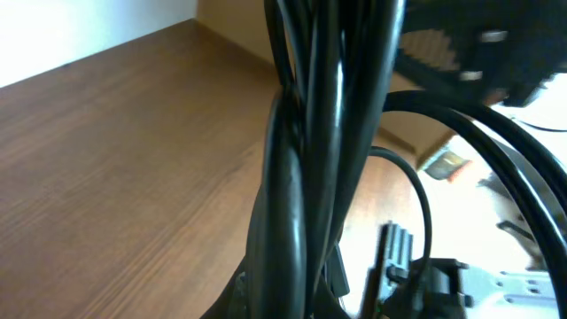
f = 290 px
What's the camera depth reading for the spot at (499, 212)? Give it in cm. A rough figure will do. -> 231 cm
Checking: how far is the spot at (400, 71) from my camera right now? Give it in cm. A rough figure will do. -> 15 cm
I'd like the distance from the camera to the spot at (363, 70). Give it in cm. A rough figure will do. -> 6 cm
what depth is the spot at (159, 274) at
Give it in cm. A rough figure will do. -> 40 cm
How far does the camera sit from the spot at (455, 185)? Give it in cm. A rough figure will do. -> 233 cm
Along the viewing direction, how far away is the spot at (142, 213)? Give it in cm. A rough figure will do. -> 45 cm
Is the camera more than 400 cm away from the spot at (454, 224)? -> no
